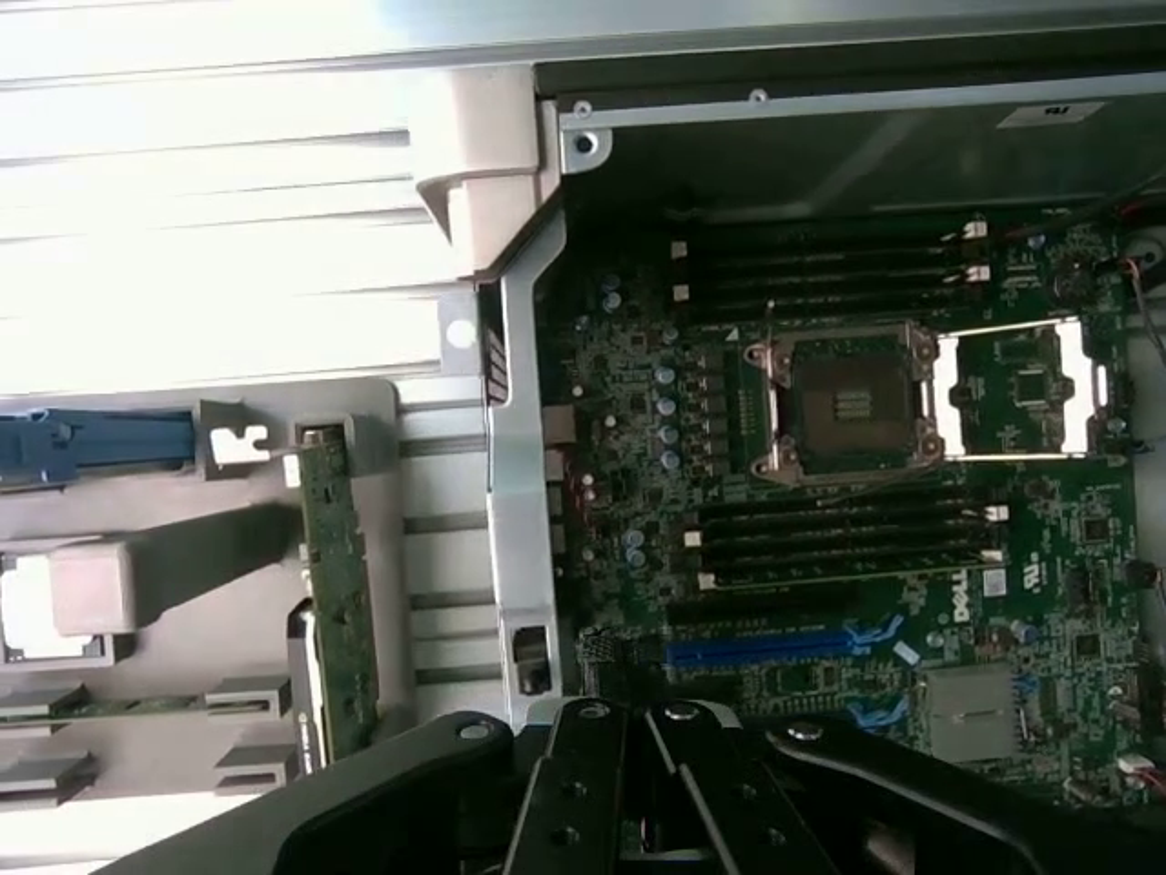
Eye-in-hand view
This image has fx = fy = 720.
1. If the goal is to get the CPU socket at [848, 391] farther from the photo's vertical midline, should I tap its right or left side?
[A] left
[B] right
A
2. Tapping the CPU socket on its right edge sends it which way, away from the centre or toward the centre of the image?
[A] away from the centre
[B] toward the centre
B
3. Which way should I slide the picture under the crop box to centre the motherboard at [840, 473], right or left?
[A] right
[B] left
B
